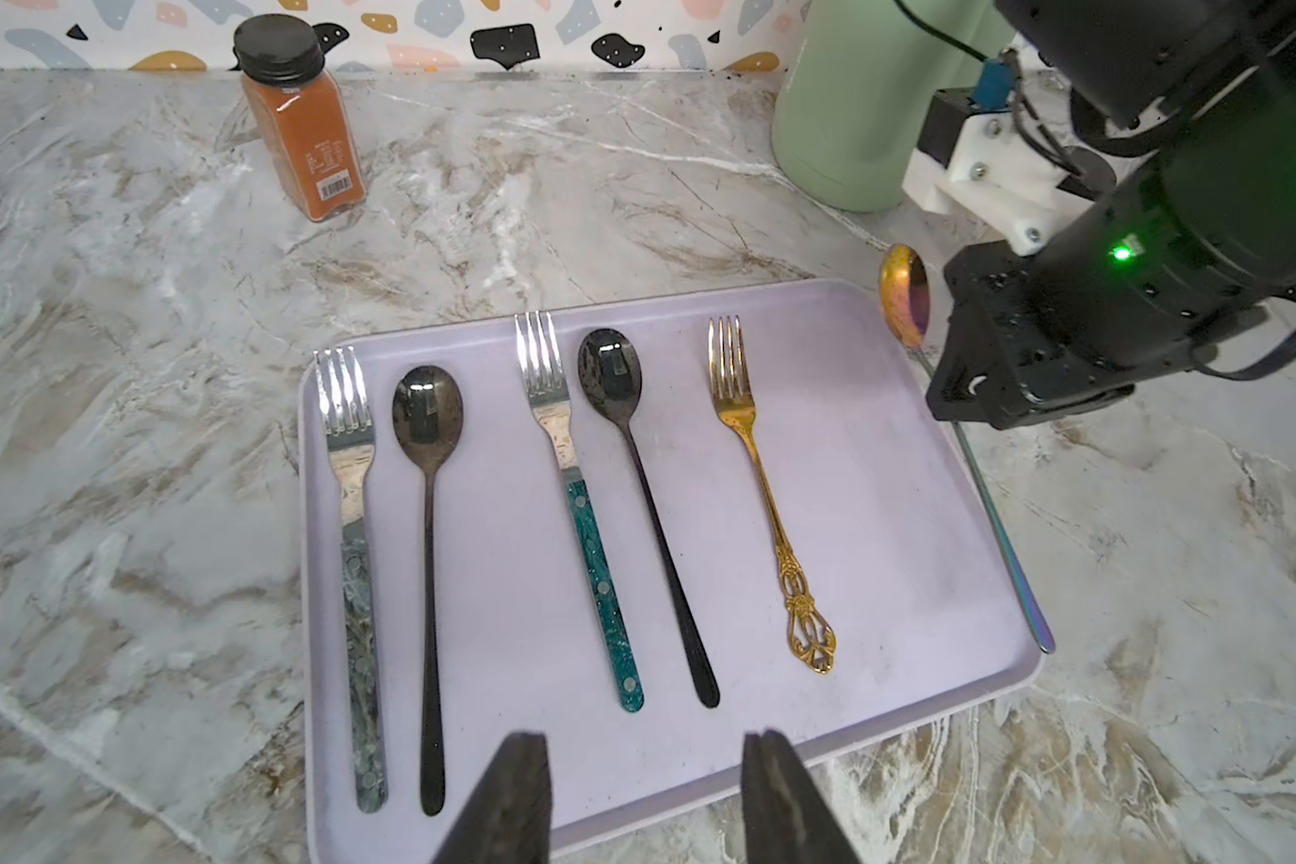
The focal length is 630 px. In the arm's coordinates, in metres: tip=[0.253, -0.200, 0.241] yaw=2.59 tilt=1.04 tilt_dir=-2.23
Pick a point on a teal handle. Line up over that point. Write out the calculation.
Teal handle: pixel (604, 596)
Where the gripper would land: (563, 800)
Error right in the image ≈ 0.014 m
Error up in the image ≈ 0.082 m
Image right, in the arm's axes = (cos(yaw), sin(yaw)) = (cos(2.59), sin(2.59)) = (-0.852, 0.524)
Image up, in the arm's axes = (-sin(yaw), cos(yaw)) = (-0.524, -0.852)
Move = error right × image right + error up × image up = 0.014 × (-0.852, 0.524) + 0.082 × (-0.524, -0.852) = (-0.055, -0.063) m
Target = tip + move = (0.253, -0.200) + (-0.055, -0.063) = (0.198, -0.263) m
Distance to move = √((-0.055)² + (-0.063)²) = 0.084 m
Lined up before the move (within 0.02 m)? 0.084 ≥ 0.02, so no
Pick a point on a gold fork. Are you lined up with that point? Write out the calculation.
Gold fork: pixel (730, 384)
Where the gripper would land: (563, 800)
Error right in the image ≈ 0.087 m
Error up in the image ≈ 0.211 m
Image right, in the arm's axes = (cos(yaw), sin(yaw)) = (cos(2.59), sin(2.59)) = (-0.852, 0.524)
Image up, in the arm's axes = (-sin(yaw), cos(yaw)) = (-0.524, -0.852)
Move = error right × image right + error up × image up = 0.087 × (-0.852, 0.524) + 0.211 × (-0.524, -0.852) = (-0.185, -0.134) m
Target = tip + move = (0.253, -0.200) + (-0.185, -0.134) = (0.068, -0.334) m
Distance to move = √((-0.185)² + (-0.134)²) = 0.228 m
Lined up (within 0.02 m)? 0.228 ≥ 0.02, so no
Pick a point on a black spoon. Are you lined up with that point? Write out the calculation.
Black spoon: pixel (429, 403)
Where the gripper would land: (563, 800)
Error right in the image ≈ -0.088 m
Error up in the image ≈ 0.171 m
Image right, in the arm's axes = (cos(yaw), sin(yaw)) = (cos(2.59), sin(2.59)) = (-0.852, 0.524)
Image up, in the arm's axes = (-sin(yaw), cos(yaw)) = (-0.524, -0.852)
Move = error right × image right + error up × image up = -0.088 × (-0.852, 0.524) + 0.171 × (-0.524, -0.852) = (-0.015, -0.192) m
Target = tip + move = (0.253, -0.200) + (-0.015, -0.192) = (0.238, -0.392) m
Distance to move = √((-0.015)² + (-0.192)²) = 0.193 m
Lined up (within 0.02 m)? 0.193 ≥ 0.02, so no
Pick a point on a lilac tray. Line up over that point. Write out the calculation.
Lilac tray: pixel (881, 510)
Where the gripper would land: (563, 800)
Error right in the image ≈ 0.178 m
Error up in the image ≈ 0.140 m
Image right, in the arm's axes = (cos(yaw), sin(yaw)) = (cos(2.59), sin(2.59)) = (-0.852, 0.524)
Image up, in the arm's axes = (-sin(yaw), cos(yaw)) = (-0.524, -0.852)
Move = error right × image right + error up × image up = 0.178 × (-0.852, 0.524) + 0.140 × (-0.524, -0.852) = (-0.225, -0.026) m
Target = tip + move = (0.253, -0.200) + (-0.225, -0.026) = (0.028, -0.226) m
Distance to move = √((-0.225)² + (-0.026)²) = 0.226 m
Lined up before the move (within 0.02 m)? 0.226 ≥ 0.02, so no
